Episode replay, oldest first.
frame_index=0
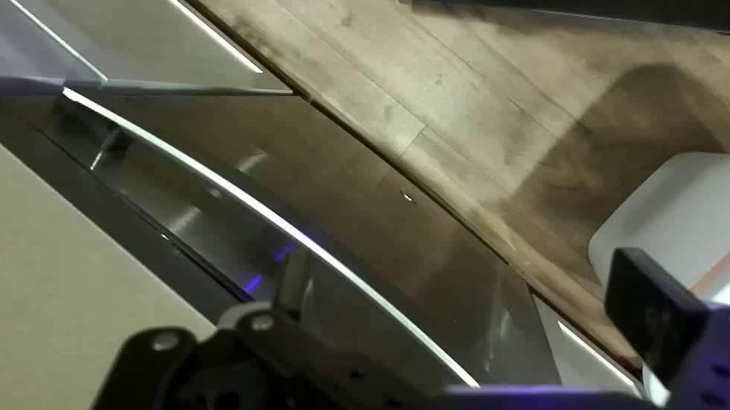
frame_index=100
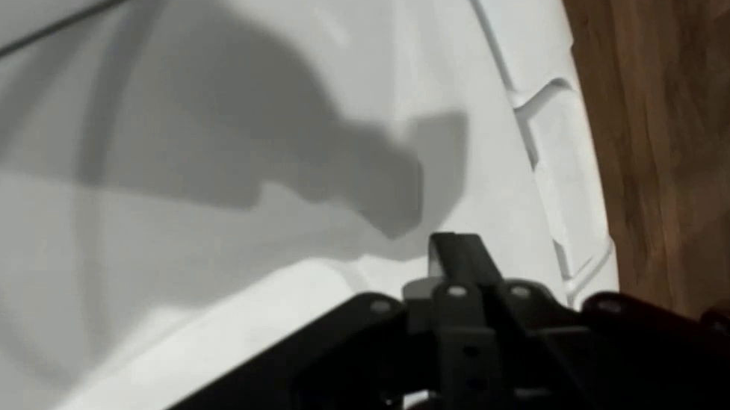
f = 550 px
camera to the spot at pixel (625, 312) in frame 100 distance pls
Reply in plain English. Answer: The spot at pixel (625, 312) in frame 100 has a depth from the camera of 11.8 centimeters.
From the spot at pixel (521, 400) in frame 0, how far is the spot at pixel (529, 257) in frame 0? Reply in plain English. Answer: The Euclidean distance from the spot at pixel (521, 400) in frame 0 to the spot at pixel (529, 257) in frame 0 measures 121.0 centimeters.
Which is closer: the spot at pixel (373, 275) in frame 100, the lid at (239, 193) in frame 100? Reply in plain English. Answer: Of the spot at pixel (373, 275) in frame 100 and the lid at (239, 193) in frame 100, the one in front from the camera's view is the lid at (239, 193) in frame 100.
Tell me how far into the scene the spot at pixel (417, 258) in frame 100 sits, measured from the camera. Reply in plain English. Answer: The distance from the camera to the spot at pixel (417, 258) in frame 100 is 20.6 centimeters.
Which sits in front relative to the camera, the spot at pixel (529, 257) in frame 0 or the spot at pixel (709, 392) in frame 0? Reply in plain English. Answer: Of the two, the spot at pixel (529, 257) in frame 0 and the spot at pixel (709, 392) in frame 0, the one nearest the camera is the spot at pixel (709, 392) in frame 0.
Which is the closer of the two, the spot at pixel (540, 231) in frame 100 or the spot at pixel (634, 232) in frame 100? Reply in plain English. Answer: Of the spot at pixel (540, 231) in frame 100 and the spot at pixel (634, 232) in frame 100, the camera is closer to the spot at pixel (540, 231) in frame 100.
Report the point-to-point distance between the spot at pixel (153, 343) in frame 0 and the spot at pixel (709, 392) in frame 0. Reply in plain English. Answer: Going straight from the spot at pixel (153, 343) in frame 0 to the spot at pixel (709, 392) in frame 0 covers 9.7 centimeters.
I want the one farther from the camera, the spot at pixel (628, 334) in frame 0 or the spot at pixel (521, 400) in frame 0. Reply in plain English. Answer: Of the spot at pixel (628, 334) in frame 0 and the spot at pixel (521, 400) in frame 0, the more remote from the camera is the spot at pixel (628, 334) in frame 0.
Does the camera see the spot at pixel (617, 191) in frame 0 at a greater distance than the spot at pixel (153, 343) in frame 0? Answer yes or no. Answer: yes
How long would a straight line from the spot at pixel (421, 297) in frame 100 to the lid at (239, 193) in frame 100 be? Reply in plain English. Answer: The distance from the spot at pixel (421, 297) in frame 100 to the lid at (239, 193) in frame 100 is 6.7 centimeters.
